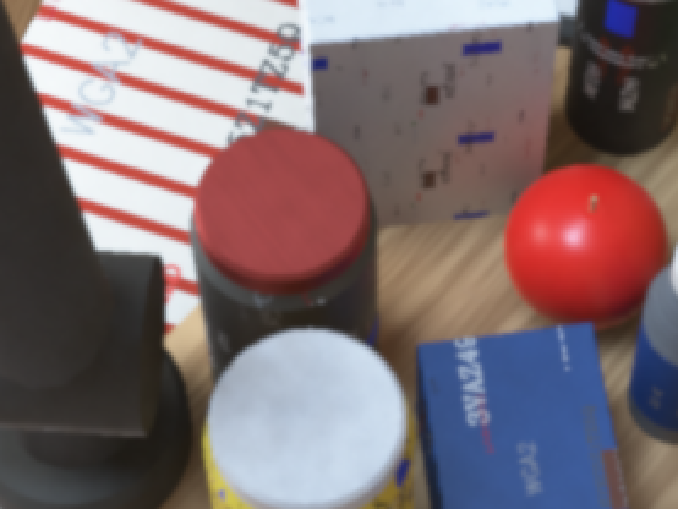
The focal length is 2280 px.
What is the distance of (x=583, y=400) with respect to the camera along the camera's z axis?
35.88 inches

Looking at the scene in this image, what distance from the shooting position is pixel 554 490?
89.3cm

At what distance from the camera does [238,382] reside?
82.5 centimetres

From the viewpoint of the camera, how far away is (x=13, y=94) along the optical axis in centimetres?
65.3

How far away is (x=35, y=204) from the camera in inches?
28.19

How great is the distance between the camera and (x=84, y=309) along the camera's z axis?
81.5cm

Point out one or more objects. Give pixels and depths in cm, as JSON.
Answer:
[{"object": "jar", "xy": [282, 243], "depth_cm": 85.7}]

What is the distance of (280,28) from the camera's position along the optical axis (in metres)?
1.080
